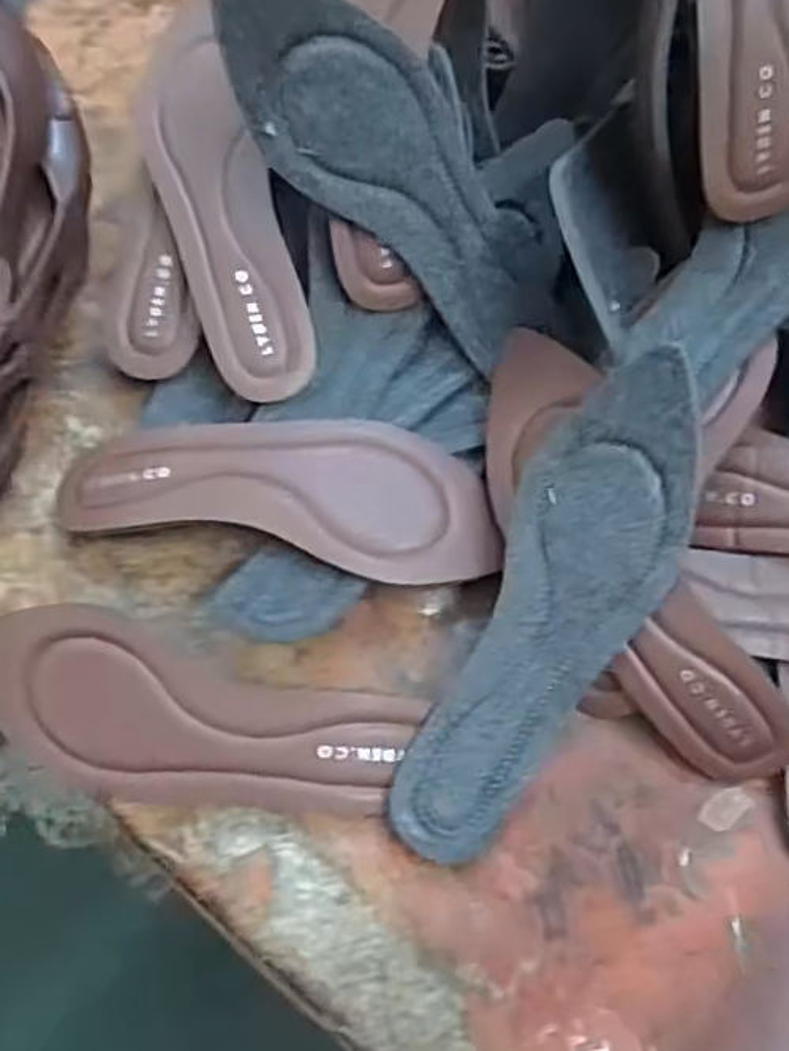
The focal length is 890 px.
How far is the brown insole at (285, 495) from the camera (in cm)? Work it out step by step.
Opposite edges: (68, 470), (500, 539)
Physical span ≈ 22.6 cm
Span in the image = √((500 − 68)² + (539 − 470)²) = 437 px
Depth = focal length × physical span / span in the image = 890 × 22.6 / 437 = 46.0 cm
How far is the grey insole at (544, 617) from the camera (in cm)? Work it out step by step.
Opposite edges: (673, 347), (452, 865)
Physical span ≈ 25.7 cm
Span in the image = √((673 − 452)² + (865 − 347)²) = 563 px
Depth = focal length × physical span / span in the image = 890 × 25.7 / 563 = 40.6 cm
